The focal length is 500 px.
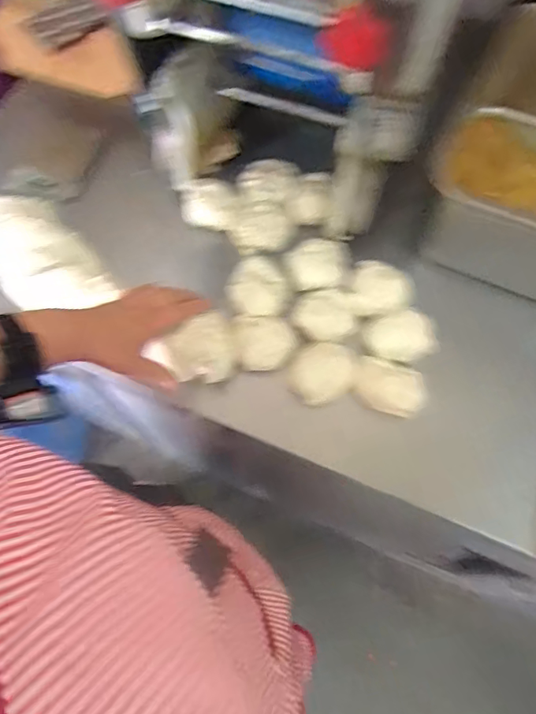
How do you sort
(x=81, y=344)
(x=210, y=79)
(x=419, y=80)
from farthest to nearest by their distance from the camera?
(x=210, y=79), (x=81, y=344), (x=419, y=80)

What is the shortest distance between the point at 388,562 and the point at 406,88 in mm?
1093

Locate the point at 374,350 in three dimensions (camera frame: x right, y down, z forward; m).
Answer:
(0.128, -0.008, 0.595)

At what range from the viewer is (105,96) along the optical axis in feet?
2.37

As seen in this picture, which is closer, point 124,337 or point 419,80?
point 419,80

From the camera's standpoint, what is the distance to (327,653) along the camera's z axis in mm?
1215

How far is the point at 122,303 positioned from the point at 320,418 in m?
0.26

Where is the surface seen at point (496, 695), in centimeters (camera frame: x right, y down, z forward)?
(50.3, 74.6, 109.2)

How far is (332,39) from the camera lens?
0.43m

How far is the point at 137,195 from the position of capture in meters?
0.70

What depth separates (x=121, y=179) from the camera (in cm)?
70.9

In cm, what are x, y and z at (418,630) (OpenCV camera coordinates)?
(35.9, 65.2, 118.0)

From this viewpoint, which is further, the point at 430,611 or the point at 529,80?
the point at 430,611

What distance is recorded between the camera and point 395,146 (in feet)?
1.59

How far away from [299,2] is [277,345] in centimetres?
33.5

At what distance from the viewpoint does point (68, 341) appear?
491 mm

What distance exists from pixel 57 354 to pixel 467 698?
3.898 ft

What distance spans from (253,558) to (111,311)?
0.935 ft

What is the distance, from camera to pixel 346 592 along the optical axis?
4.043ft

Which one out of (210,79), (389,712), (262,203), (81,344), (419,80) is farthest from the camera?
(389,712)

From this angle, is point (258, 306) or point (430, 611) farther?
point (430, 611)

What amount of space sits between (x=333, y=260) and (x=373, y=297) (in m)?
0.07

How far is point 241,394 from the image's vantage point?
57.7 centimetres
